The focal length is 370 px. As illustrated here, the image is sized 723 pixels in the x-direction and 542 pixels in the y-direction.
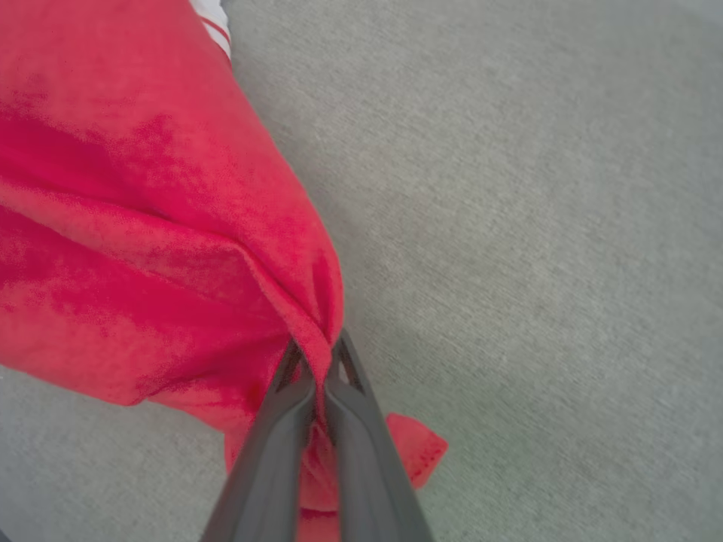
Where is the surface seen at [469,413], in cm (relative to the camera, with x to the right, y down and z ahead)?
(4.4, 5.9, 16.1)

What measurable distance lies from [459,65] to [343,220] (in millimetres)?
110

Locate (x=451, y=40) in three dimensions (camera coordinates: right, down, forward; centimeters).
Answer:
(4.9, -12.7, 21.1)

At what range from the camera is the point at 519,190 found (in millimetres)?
186

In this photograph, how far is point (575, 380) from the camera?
0.166 metres

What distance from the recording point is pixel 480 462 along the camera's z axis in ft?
0.515

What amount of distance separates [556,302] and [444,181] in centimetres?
7.3

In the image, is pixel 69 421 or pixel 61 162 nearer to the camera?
pixel 61 162

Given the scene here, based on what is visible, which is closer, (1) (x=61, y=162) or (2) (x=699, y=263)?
(1) (x=61, y=162)

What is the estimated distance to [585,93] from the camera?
20.7 cm

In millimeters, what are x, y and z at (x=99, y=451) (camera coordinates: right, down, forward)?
(-115, 80, 151)

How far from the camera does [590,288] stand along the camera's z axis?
0.176 meters

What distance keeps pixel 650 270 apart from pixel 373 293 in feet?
0.409

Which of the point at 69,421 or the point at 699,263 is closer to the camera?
the point at 69,421

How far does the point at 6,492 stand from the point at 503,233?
0.824 feet

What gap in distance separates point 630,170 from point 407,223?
114 mm

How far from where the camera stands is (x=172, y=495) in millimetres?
149

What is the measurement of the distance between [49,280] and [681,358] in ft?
0.819

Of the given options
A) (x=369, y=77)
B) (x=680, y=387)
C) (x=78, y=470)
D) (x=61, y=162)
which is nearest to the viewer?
(x=61, y=162)

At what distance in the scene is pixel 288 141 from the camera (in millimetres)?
186

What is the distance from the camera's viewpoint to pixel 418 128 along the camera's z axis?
0.192 m

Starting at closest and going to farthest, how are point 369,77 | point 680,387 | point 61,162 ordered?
point 61,162, point 680,387, point 369,77

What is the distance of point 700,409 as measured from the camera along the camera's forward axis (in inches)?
6.62
